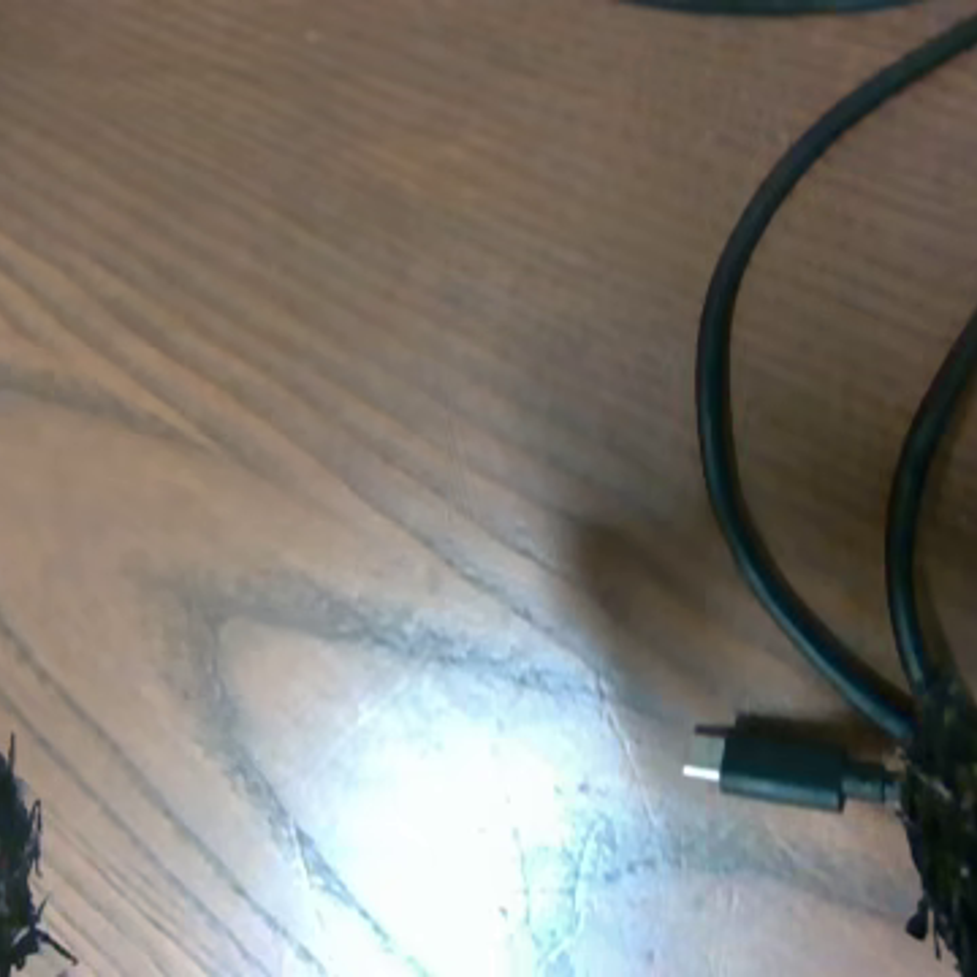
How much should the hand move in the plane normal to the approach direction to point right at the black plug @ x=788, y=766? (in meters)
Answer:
right by 0.060 meters / down by 0.036 meters
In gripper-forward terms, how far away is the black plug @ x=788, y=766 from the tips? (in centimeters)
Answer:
4.6 centimeters
